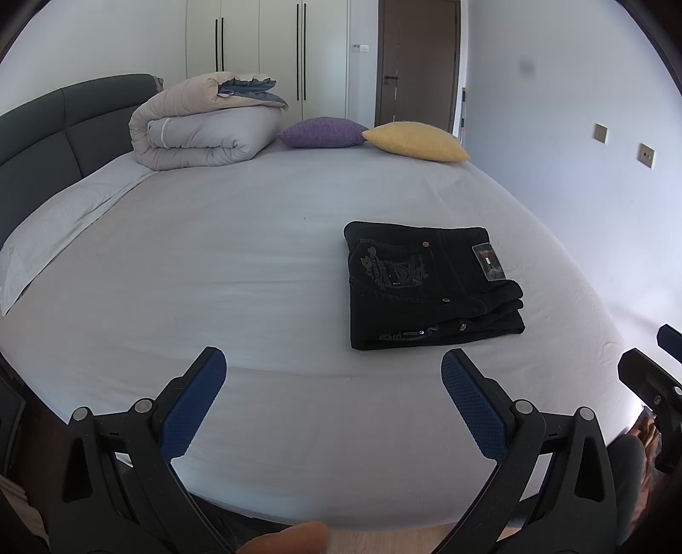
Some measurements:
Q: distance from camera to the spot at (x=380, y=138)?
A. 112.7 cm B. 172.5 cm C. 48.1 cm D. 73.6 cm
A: A. 112.7 cm
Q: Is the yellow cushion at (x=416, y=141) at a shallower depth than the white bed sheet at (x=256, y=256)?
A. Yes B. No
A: B. No
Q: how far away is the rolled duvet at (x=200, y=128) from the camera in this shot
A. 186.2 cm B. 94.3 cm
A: B. 94.3 cm
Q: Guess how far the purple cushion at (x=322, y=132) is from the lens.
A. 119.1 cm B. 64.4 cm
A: A. 119.1 cm
